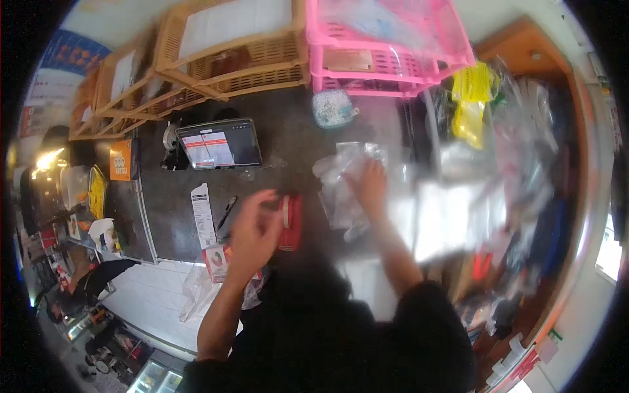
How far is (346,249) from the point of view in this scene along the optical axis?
1.931ft

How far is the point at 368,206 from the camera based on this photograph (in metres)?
0.583

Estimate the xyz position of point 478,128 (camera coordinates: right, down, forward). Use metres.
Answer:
(0.505, -0.214, 0.469)

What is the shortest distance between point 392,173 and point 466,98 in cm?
34.6

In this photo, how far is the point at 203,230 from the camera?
24.56 inches

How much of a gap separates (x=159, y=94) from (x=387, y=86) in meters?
0.695

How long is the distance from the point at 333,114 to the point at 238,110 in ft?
1.012

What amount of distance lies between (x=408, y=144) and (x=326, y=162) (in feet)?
0.853

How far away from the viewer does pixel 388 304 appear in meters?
0.421

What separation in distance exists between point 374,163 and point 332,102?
20.9 centimetres

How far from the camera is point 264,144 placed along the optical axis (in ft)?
1.917

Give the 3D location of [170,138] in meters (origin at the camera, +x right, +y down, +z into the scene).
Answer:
(-0.455, -0.174, 0.471)

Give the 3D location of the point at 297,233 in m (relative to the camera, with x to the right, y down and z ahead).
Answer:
(-0.068, 0.116, 0.603)

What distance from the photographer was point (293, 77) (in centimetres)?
52.6

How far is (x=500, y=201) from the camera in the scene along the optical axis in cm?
57.4

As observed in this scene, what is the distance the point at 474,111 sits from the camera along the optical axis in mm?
451

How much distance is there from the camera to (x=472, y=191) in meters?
0.540

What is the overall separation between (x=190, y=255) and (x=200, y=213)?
190 millimetres
